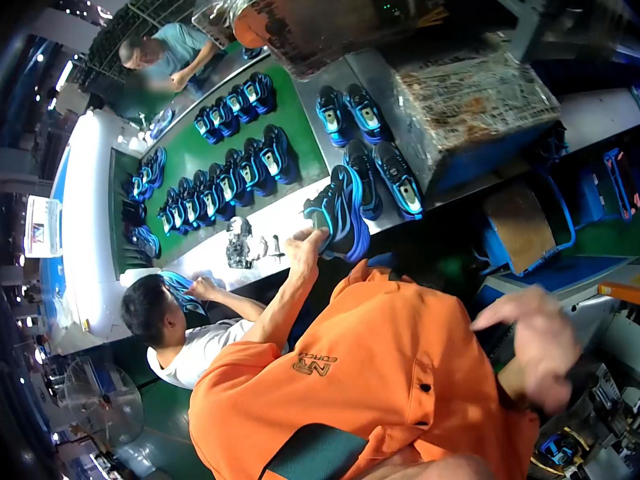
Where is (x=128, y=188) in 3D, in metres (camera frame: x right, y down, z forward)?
(-1.207, -0.322, 1.169)

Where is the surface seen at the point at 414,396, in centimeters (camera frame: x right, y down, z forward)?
(8.6, 14.6, 18.4)

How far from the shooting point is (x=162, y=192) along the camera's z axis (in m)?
1.220

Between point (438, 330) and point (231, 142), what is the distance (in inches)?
42.61

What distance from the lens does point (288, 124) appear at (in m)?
0.927

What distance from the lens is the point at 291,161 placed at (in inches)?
35.15

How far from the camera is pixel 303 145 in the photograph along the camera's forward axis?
907mm

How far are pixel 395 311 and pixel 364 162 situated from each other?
0.497 metres

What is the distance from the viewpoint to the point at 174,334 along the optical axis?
675mm

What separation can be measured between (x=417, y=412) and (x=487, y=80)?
1.687 ft

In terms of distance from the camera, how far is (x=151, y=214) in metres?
1.239

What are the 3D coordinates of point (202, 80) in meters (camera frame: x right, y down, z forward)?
(-0.739, -0.972, 1.148)

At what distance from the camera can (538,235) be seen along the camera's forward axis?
0.745 meters

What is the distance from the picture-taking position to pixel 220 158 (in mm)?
1000

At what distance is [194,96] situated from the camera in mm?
1172

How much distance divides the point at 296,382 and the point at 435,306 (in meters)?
0.262
